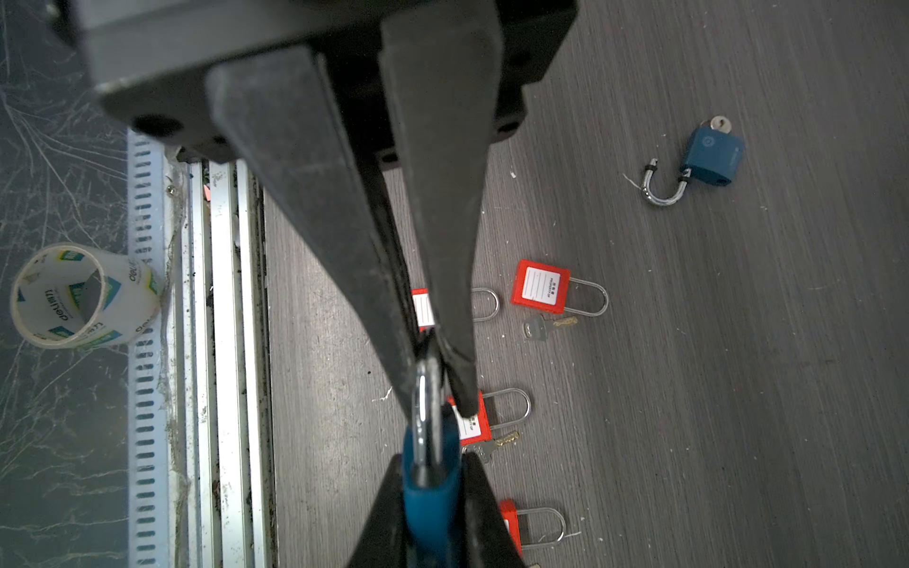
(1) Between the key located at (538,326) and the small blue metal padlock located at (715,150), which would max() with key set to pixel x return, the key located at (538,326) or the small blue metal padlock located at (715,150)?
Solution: The small blue metal padlock
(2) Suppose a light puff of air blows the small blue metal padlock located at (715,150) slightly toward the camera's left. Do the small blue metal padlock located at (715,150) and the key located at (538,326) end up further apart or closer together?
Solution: Closer together
